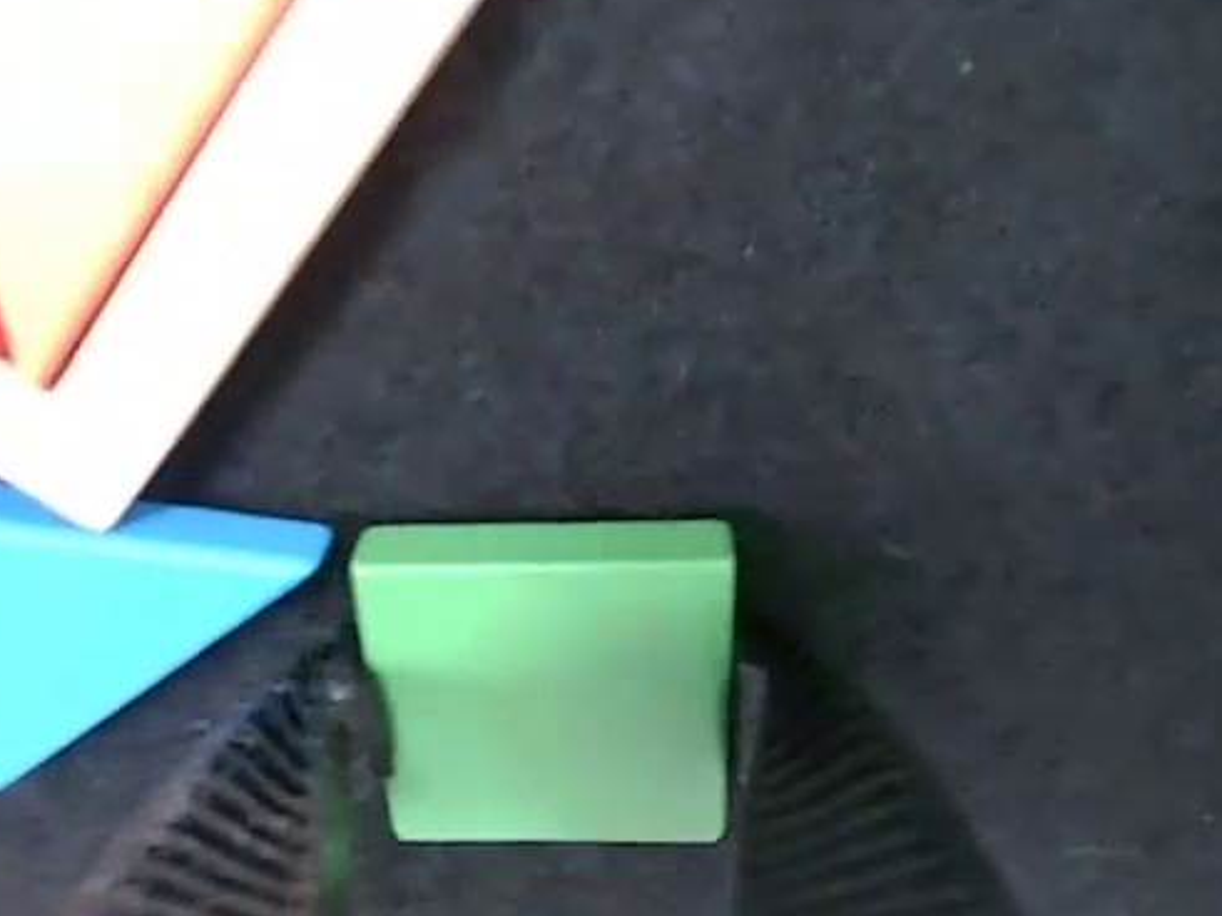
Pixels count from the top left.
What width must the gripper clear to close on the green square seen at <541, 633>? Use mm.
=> I'd say 35mm.
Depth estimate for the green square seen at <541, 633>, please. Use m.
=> Somewhere near 0.107m.
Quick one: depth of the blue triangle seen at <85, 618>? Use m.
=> That's 0.108m.
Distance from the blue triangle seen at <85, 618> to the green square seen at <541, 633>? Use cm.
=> About 4.3cm apart.
